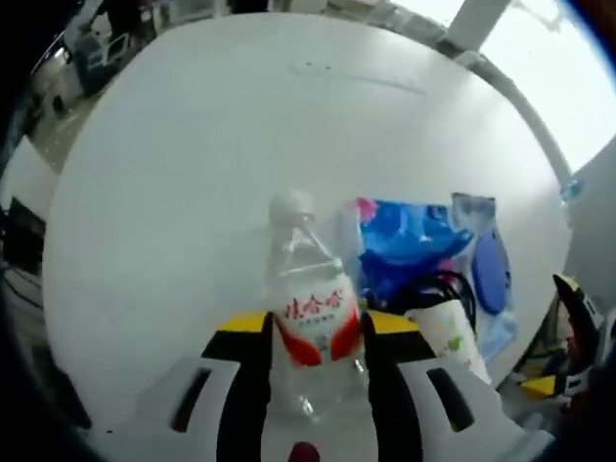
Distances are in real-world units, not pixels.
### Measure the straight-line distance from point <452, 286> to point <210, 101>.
My estimate is 36.1 centimeters.

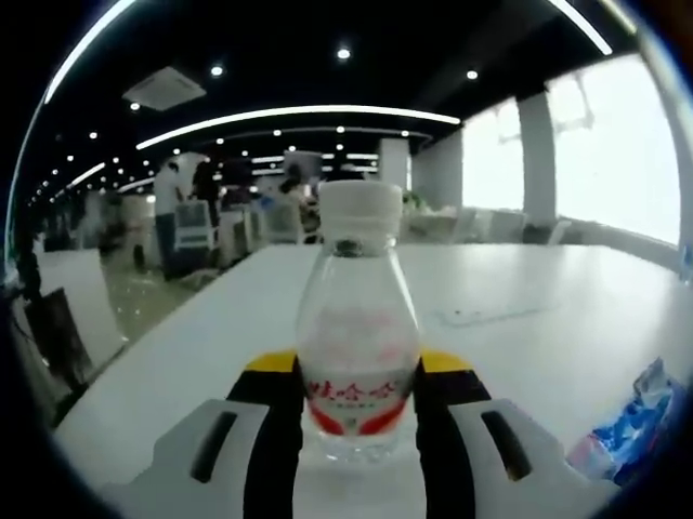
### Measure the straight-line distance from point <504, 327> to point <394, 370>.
My estimate is 29.3 centimeters.

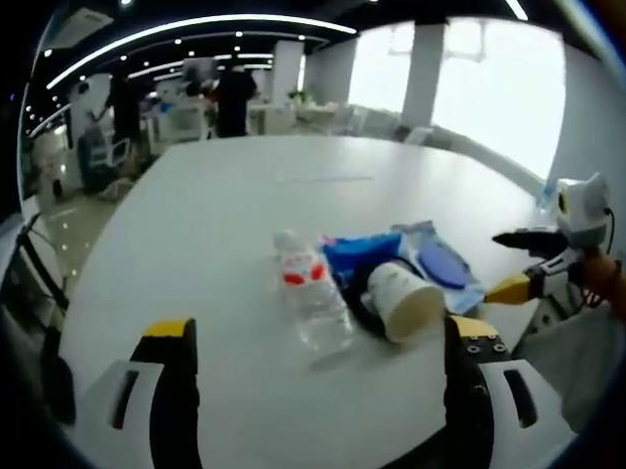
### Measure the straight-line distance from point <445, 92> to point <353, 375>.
My estimate is 313.2 centimeters.

